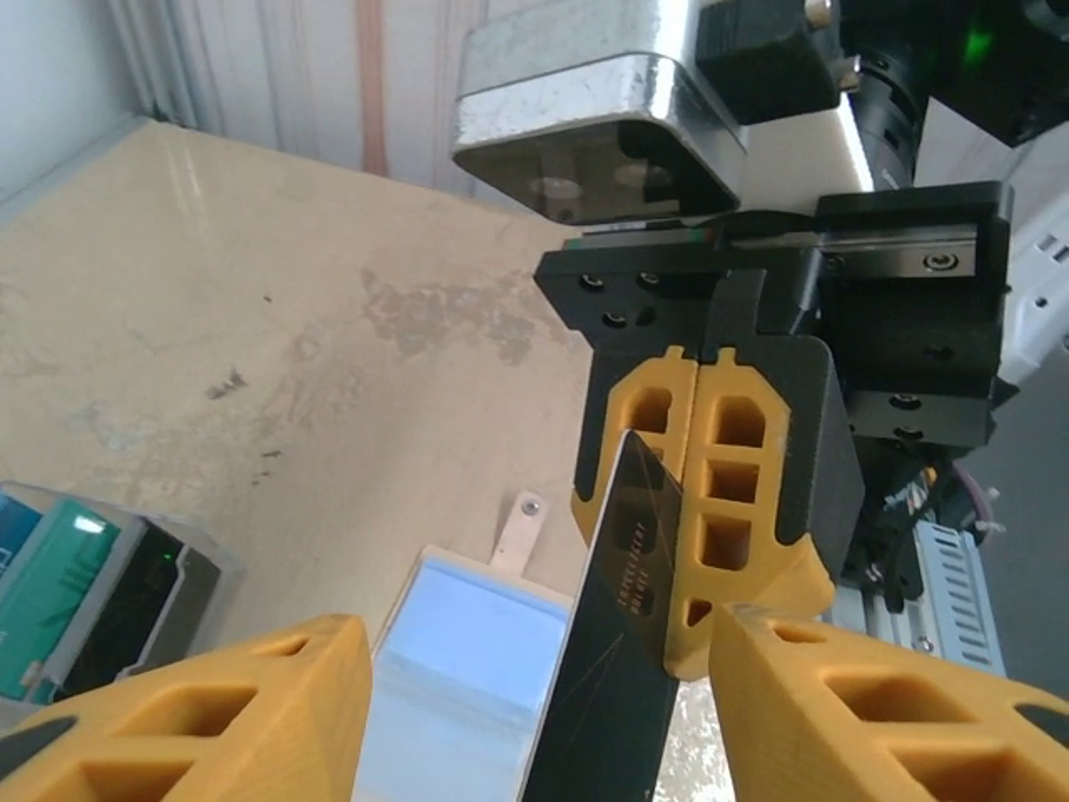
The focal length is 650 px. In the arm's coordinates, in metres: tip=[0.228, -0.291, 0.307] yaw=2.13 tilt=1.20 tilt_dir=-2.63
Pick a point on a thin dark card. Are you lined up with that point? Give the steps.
Thin dark card: at (627, 670)
Going straight down, the gripper lands at: (527, 653)
Error right in the image ≈ 0.019 m
Error up in the image ≈ 0.004 m
Image right, in the arm's axes = (cos(yaw), sin(yaw)) = (cos(2.13), sin(2.13)) = (-0.531, 0.848)
Image up, in the arm's axes = (-sin(yaw), cos(yaw)) = (-0.848, -0.531)
Move = error right × image right + error up × image up = 0.019 × (-0.531, 0.848) + 0.004 × (-0.848, -0.531) = (-0.013, 0.014) m
New position = tip + move = (0.228, -0.291) + (-0.013, 0.014) = (0.215, -0.277) m
Distance to move = √((-0.013)² + 0.014²) = 0.019 m
Lined up (within 0.02 m)? 0.019 < 0.02, so yes
